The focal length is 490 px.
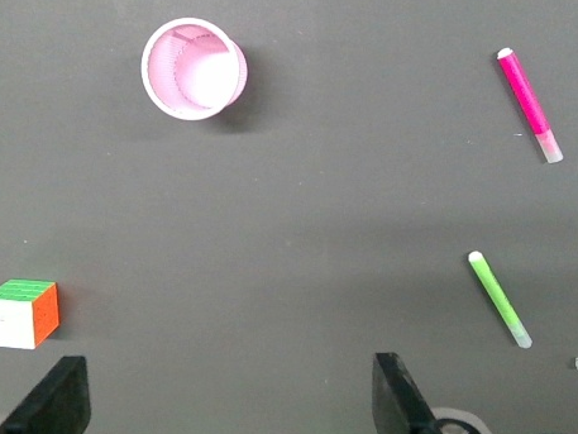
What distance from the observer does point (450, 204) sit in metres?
0.554

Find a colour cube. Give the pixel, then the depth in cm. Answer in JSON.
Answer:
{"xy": [20, 313], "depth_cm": 55.3}

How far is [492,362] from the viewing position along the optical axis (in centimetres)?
60.2

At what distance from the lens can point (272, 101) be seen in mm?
531

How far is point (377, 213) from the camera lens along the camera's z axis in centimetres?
55.9

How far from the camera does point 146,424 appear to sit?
64.5cm

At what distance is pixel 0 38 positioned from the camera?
1.712ft

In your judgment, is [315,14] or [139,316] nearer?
[315,14]

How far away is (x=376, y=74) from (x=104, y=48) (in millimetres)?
297

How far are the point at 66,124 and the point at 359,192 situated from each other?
1.127ft

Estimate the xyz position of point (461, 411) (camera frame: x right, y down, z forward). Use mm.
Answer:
(211, 240, 620)

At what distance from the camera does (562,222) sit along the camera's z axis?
21.87 inches

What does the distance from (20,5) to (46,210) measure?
232mm

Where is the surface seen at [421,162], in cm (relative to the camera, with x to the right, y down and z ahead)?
(14.5, -6.0, 54.3)

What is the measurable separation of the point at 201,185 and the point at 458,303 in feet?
1.076

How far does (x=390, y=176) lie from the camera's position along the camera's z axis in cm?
54.8

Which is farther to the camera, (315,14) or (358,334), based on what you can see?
(358,334)

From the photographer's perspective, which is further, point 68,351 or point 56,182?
point 68,351
